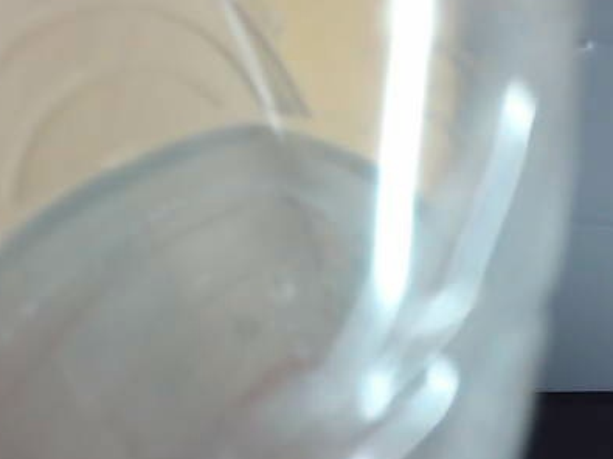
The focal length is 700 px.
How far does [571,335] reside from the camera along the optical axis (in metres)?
1.70

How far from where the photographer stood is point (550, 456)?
1417 mm

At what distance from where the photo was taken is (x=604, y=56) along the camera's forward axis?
1.57 meters

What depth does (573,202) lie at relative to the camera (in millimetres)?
1650

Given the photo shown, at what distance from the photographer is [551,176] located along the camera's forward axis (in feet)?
5.40
